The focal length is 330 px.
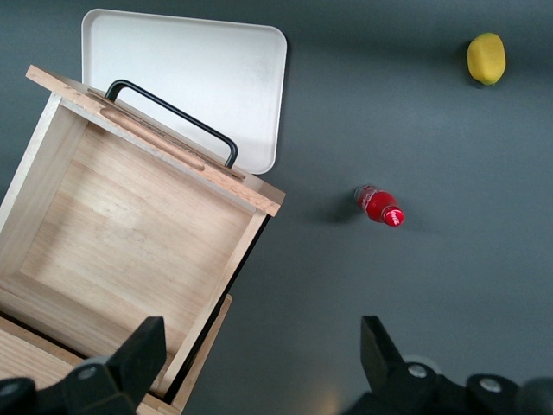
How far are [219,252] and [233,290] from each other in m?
0.271

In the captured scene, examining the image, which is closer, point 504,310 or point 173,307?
point 173,307

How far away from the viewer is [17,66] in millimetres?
636

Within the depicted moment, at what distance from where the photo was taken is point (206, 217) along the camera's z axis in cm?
43.1

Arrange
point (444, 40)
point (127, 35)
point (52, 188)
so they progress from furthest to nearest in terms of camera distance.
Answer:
point (127, 35) → point (444, 40) → point (52, 188)

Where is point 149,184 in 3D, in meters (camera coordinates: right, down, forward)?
(-0.169, -0.030, 0.428)

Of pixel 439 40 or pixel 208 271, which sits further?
pixel 439 40

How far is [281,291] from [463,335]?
381mm

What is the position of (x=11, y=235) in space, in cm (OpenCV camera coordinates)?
(-32.3, 3.3, 39.6)

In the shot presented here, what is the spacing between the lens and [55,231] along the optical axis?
1.440 ft

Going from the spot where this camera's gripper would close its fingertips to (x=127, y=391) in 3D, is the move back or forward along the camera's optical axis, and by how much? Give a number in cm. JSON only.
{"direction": "back", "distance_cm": 4.5}

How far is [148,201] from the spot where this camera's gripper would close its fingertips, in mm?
326

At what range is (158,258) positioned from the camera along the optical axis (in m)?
0.442

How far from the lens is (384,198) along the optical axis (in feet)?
1.673

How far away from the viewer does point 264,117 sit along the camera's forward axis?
24.31 inches

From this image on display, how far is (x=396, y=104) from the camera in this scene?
1.952 ft

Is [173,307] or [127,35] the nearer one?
[173,307]

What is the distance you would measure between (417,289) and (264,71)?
51.1 centimetres

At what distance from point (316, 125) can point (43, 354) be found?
20.24 inches

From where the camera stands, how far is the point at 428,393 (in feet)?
0.285

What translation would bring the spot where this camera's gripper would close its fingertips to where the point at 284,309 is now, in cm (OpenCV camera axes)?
(1.8, 15.7, 53.0)

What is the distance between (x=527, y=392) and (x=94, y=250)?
0.473 metres

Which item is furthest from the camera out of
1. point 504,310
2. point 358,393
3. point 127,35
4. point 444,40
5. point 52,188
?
point 358,393

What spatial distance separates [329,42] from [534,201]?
475 mm

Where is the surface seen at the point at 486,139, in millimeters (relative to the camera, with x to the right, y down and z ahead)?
(372, -123, 595)

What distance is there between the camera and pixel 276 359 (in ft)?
2.324

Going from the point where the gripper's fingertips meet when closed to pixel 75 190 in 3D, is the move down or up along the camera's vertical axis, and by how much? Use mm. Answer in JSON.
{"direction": "up", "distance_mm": 76}
